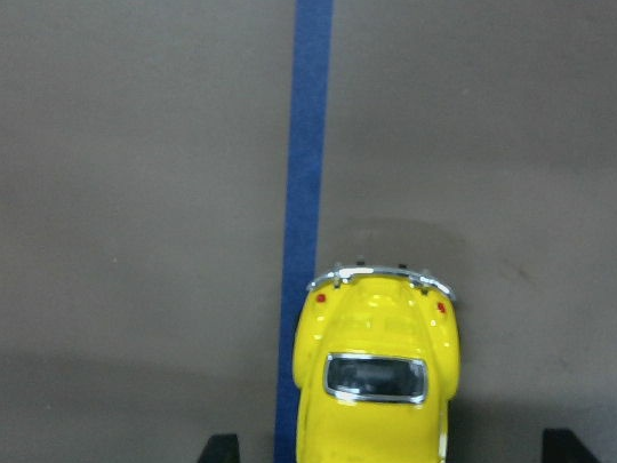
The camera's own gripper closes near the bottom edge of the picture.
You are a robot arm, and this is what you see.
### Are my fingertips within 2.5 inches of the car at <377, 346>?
Yes

